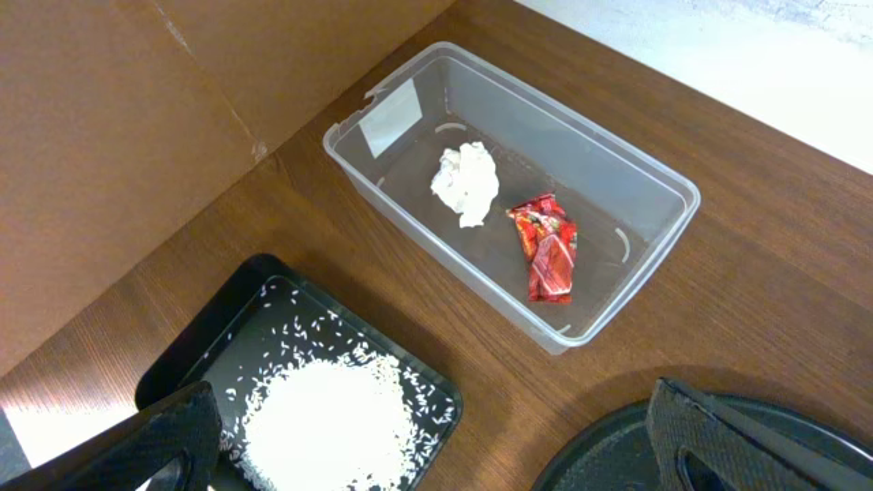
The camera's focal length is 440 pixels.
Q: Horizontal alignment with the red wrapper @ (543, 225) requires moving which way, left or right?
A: Right.
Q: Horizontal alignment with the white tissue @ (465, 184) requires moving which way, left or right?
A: Right.
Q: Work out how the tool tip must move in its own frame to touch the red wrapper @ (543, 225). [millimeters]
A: Right 104 mm / down 104 mm / forward 336 mm.
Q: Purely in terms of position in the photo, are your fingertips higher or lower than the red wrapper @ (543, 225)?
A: Lower.
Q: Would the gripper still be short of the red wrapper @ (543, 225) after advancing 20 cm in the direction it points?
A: Yes.
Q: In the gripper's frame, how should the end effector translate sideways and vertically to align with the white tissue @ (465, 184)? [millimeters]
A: Right 29 mm / down 80 mm.
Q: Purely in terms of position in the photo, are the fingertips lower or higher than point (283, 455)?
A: Higher.
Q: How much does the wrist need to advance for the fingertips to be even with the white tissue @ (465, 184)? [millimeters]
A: 393 mm.
